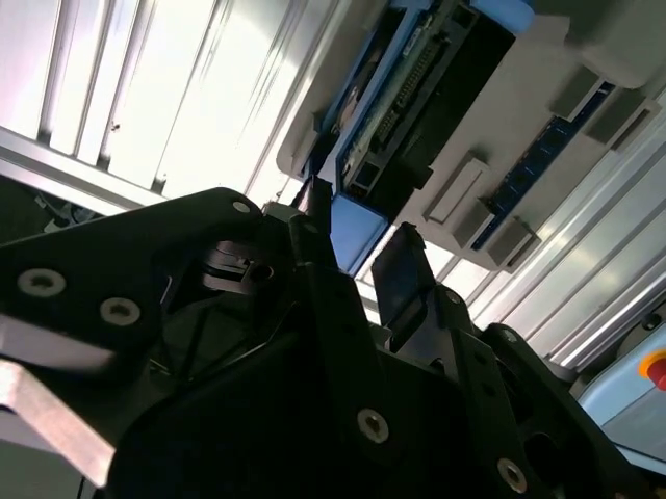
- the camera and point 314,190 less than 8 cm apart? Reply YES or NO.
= NO
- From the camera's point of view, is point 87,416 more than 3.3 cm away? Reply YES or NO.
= YES
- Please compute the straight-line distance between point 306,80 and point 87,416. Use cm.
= 25.1
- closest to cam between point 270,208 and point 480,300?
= point 270,208
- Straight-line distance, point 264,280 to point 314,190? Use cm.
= 4.3
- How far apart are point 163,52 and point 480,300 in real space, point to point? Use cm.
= 31.9
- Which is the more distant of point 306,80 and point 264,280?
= point 306,80
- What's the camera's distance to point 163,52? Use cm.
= 25.9
